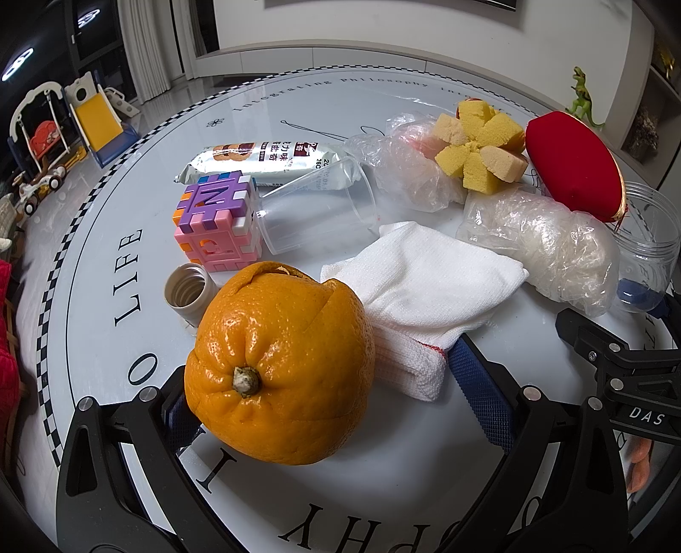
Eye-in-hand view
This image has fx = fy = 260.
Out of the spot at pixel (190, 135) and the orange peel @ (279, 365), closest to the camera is the orange peel @ (279, 365).
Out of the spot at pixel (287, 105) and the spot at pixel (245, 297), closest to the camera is the spot at pixel (245, 297).
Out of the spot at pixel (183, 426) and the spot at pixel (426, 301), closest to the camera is the spot at pixel (183, 426).
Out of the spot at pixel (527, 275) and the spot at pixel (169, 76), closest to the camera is the spot at pixel (527, 275).
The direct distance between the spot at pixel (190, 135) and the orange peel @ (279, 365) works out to 321 mm.
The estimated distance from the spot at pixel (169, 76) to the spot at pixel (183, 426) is 3920 mm.
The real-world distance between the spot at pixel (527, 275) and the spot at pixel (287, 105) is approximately 322 mm.
